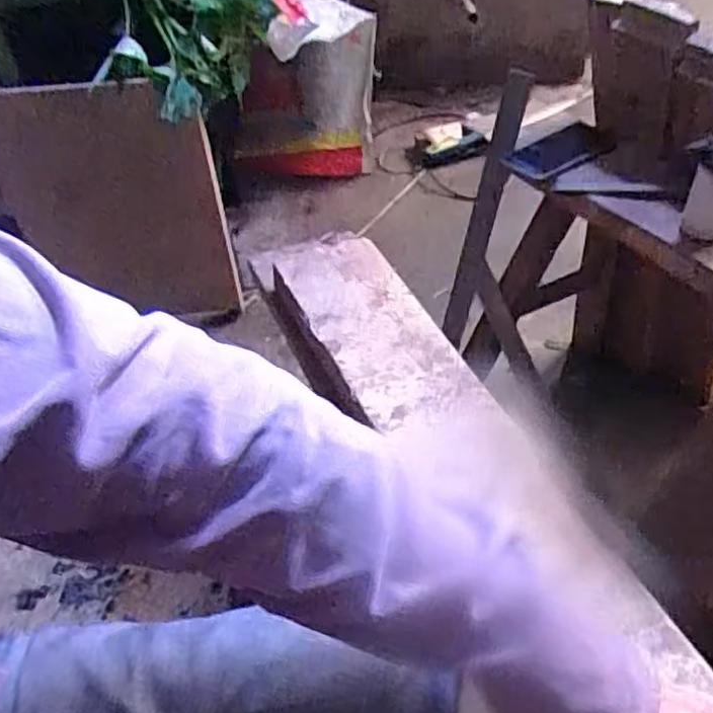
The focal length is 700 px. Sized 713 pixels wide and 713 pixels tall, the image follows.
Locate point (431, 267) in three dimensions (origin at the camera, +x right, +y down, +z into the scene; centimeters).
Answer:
(19.4, -22.8, 180.5)

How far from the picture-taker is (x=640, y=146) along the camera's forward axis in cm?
90.0

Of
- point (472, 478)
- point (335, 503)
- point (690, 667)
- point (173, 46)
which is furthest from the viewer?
point (173, 46)

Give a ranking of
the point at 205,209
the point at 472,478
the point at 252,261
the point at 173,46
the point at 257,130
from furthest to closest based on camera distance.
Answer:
the point at 257,130 > the point at 205,209 > the point at 173,46 > the point at 252,261 > the point at 472,478

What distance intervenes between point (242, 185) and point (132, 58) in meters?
0.715

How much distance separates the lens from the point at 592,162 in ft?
3.085

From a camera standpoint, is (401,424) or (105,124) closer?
(401,424)

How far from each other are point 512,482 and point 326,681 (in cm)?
19.1

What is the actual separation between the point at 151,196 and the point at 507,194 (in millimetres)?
980

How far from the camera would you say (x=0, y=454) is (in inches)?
10.20

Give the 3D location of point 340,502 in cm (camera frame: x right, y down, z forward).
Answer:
(-0.7, 6.8, 32.6)

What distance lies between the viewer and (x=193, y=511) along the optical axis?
1.034ft

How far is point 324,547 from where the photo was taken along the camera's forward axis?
1.072ft

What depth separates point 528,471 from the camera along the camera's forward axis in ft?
1.752

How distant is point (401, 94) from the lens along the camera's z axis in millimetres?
2107

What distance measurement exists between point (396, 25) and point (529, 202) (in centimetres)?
83.1

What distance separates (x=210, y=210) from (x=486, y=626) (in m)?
0.945

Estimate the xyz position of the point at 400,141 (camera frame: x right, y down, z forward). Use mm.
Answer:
(118, -576, 1864)

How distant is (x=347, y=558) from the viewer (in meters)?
0.328

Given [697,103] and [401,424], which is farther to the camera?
[697,103]

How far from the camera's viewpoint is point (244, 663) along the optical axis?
461 mm

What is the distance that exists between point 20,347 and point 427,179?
1568 mm

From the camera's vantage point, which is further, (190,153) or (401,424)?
(190,153)
